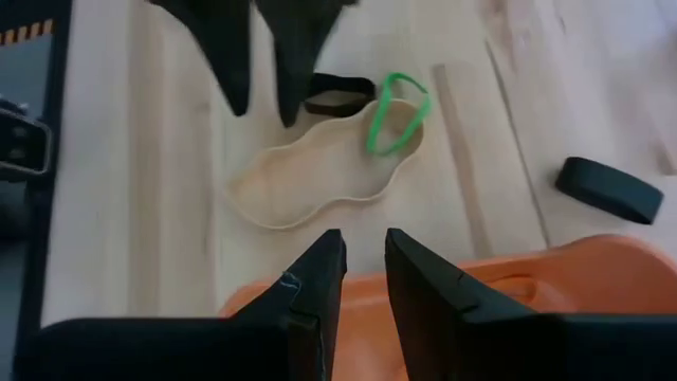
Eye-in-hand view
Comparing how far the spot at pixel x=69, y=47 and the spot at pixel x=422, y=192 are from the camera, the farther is the spot at pixel x=69, y=47.
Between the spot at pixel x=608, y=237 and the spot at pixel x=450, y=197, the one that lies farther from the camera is the spot at pixel x=450, y=197.
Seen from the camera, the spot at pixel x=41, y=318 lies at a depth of 0.26 metres.
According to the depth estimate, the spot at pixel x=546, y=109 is 0.24 metres from the camera.
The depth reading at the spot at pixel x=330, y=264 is 0.08 metres.
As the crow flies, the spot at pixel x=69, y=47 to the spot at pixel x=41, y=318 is 0.24 metres.
